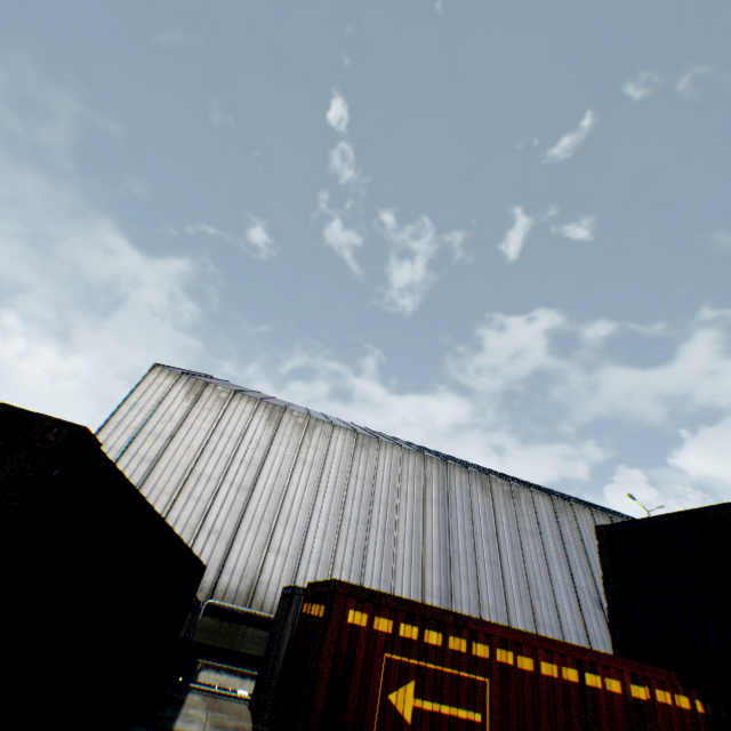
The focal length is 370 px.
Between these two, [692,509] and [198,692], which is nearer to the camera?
[692,509]

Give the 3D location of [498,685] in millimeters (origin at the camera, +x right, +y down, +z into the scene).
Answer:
(2184, 5259, 6000)

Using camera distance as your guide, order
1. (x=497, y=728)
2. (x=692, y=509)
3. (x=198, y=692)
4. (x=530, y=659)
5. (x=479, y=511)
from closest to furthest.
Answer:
1. (x=497, y=728)
2. (x=530, y=659)
3. (x=692, y=509)
4. (x=198, y=692)
5. (x=479, y=511)

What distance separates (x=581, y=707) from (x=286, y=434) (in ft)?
51.1

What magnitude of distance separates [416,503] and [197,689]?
11.7 meters

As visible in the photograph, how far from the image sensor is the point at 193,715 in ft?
28.1

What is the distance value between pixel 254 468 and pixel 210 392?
5.06 m

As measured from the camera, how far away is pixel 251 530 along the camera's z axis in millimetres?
15688

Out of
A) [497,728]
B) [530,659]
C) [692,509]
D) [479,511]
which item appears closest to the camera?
[497,728]

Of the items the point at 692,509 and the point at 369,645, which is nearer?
the point at 369,645

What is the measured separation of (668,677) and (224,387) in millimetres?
19489

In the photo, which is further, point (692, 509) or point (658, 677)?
point (692, 509)

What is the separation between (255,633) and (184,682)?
331cm

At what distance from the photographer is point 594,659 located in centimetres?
665

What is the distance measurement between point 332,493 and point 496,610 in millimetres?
9217

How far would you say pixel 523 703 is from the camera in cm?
600

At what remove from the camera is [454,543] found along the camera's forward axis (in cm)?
1850

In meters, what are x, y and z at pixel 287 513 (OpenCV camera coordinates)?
(-3.57, 6.75, 16.69)

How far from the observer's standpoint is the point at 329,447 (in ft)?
65.2

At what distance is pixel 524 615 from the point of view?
17.2 meters

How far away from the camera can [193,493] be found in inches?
626

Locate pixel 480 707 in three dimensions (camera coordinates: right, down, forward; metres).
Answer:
(1.81, 5.40, 5.77)

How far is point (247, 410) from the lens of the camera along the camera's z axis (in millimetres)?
19656
